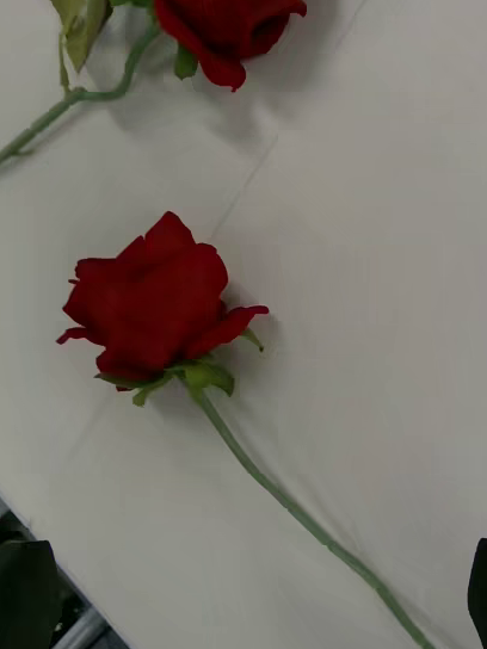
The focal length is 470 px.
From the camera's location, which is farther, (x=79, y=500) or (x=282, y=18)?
(x=79, y=500)

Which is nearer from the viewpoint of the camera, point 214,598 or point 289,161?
point 289,161

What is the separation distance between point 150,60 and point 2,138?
0.12m

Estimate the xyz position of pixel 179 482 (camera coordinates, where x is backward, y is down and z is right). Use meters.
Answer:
(-0.279, 0.094, -0.038)

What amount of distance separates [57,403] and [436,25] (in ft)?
0.96

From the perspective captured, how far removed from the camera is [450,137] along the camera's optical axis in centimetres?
19.4

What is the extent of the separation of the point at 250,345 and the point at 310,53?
142 millimetres

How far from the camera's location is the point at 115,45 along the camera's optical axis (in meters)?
0.25

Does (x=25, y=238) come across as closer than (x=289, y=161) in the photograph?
No

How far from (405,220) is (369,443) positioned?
0.351 feet

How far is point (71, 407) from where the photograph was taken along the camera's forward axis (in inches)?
12.02

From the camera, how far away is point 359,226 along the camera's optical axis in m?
0.21

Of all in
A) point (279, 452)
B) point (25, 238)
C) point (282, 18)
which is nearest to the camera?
point (282, 18)

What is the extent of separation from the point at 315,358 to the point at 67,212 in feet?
0.56

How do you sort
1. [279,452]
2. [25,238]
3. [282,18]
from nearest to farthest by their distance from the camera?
[282,18] < [279,452] < [25,238]

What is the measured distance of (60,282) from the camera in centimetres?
29.3

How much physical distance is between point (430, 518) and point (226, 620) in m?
0.14

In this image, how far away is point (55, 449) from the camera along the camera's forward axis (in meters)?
0.32

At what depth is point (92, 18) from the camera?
0.689ft

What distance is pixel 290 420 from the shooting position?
243 mm

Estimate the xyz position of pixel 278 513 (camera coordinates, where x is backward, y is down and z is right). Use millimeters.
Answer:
(-254, 103, 19)

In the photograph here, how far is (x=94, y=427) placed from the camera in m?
0.30

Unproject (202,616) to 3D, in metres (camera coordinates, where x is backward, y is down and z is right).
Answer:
(-0.287, 0.179, -0.025)
